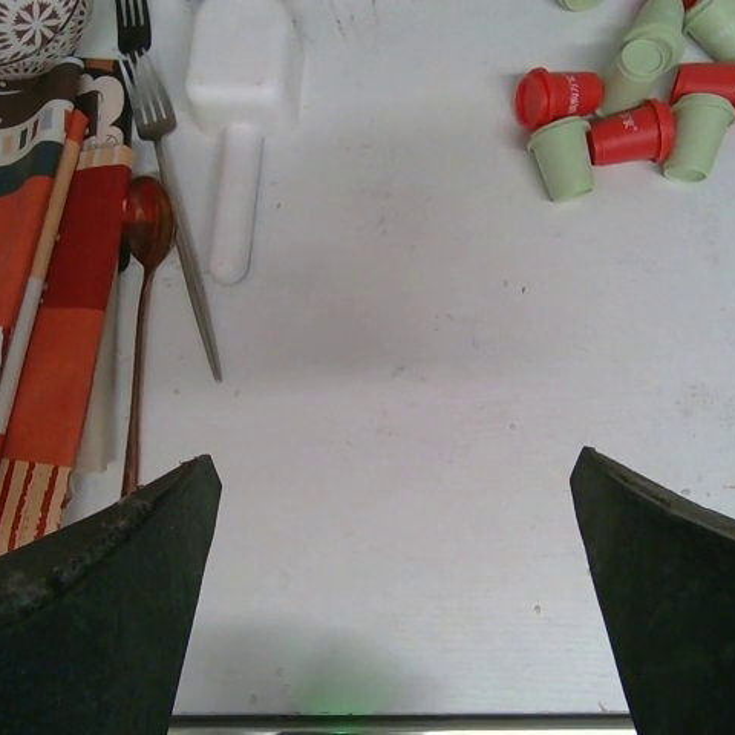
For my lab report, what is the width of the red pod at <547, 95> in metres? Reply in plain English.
roughly 0.027 m
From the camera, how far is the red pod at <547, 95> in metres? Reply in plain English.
Close to 0.352 m.
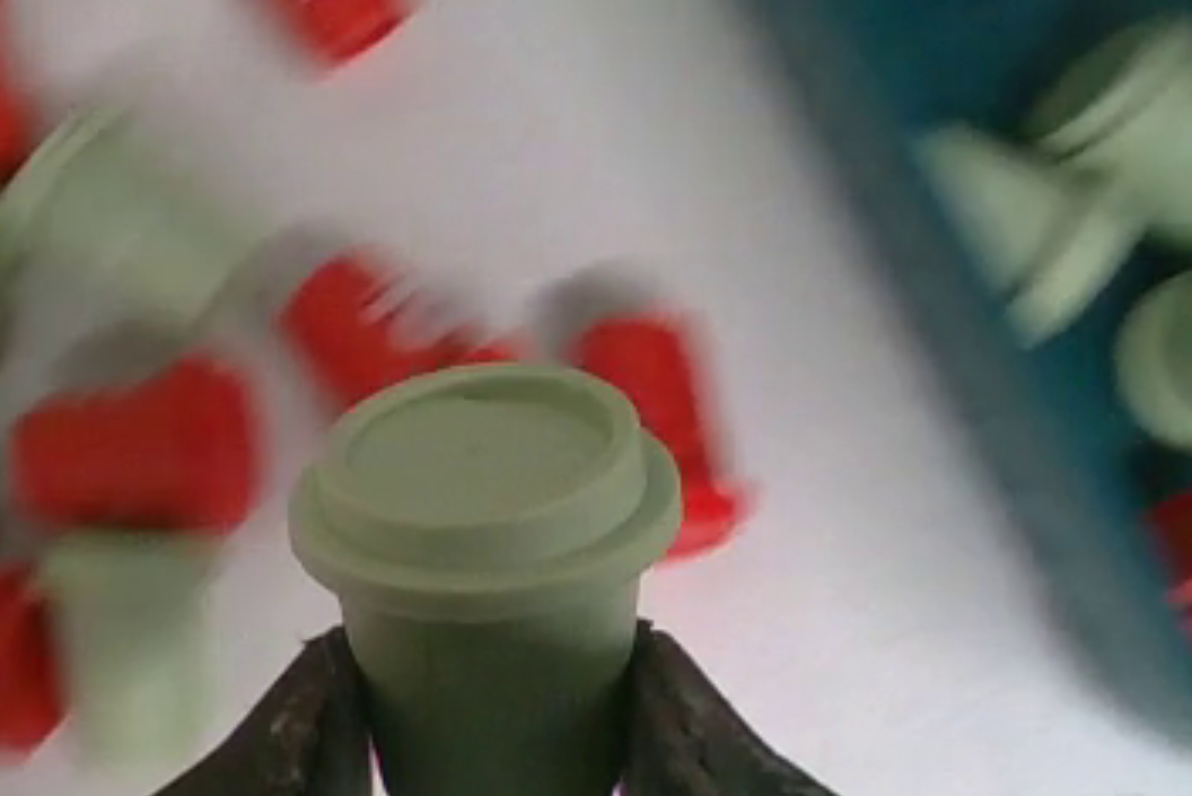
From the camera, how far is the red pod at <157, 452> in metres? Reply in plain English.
Close to 0.244 m.
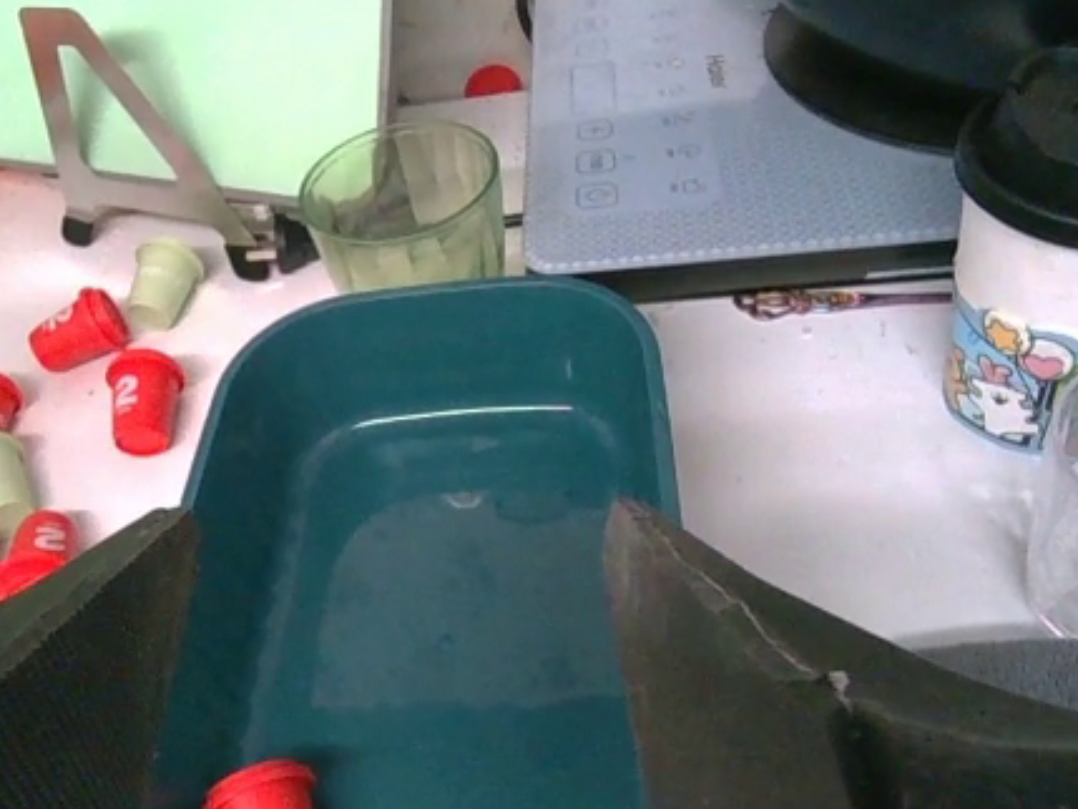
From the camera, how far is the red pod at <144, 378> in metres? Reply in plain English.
Close to 0.449 m.
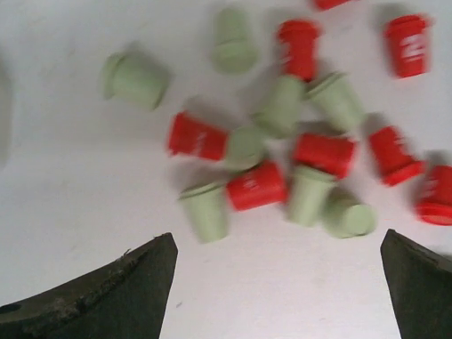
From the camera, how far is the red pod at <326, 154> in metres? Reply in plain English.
Close to 0.261 m.
